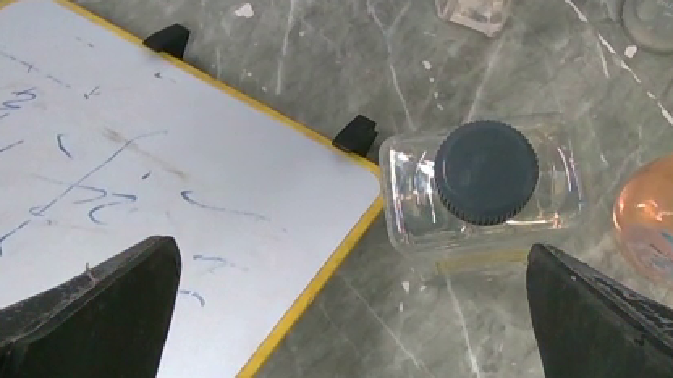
In camera coordinates, the black cap at <484, 170> has a depth of 21 cm.
In camera coordinates, the white board has a depth of 35 cm.
Going straight from the white board at <31, 142> to the black cap at <484, 170> covers 26 cm.
A grasp on the black cap at <484, 170> requires a jaw opening of about 3 cm.
